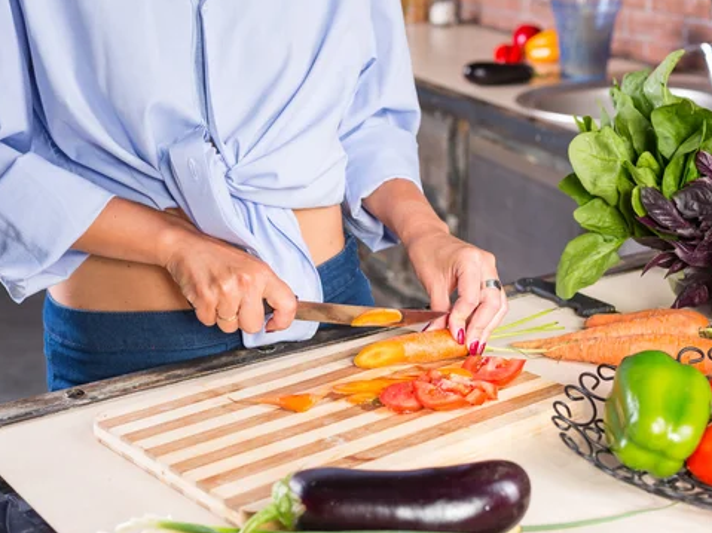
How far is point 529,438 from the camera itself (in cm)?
119

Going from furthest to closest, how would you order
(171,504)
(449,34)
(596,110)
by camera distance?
(449,34) → (596,110) → (171,504)

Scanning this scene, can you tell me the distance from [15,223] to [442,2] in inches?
107

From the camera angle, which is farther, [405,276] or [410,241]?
[405,276]

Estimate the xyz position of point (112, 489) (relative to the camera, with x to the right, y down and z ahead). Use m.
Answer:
(-0.23, 0.21, 1.09)

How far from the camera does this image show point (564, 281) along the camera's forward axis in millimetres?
1501

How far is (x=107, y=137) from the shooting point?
1375 mm

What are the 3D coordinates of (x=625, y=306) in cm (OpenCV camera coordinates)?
(36, 5, 157)

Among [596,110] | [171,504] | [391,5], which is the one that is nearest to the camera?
[171,504]

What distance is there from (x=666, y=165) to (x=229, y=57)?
1.86 feet

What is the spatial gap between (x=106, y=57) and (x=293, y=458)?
21.5 inches

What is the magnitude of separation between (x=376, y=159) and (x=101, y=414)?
0.61m

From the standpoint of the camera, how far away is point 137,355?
1.48 meters

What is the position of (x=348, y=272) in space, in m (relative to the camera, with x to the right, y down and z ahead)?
(-0.01, 0.01, 1.63)

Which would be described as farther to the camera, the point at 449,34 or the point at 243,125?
the point at 449,34

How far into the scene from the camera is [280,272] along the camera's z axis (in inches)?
58.1

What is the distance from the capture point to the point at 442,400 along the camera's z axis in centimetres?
121

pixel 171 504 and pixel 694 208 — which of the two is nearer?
pixel 171 504

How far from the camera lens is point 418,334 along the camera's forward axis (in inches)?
53.9

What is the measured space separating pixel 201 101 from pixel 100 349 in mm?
342

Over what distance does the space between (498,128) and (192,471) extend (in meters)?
1.81

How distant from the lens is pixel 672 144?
4.86ft

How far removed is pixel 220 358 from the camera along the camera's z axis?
136 cm
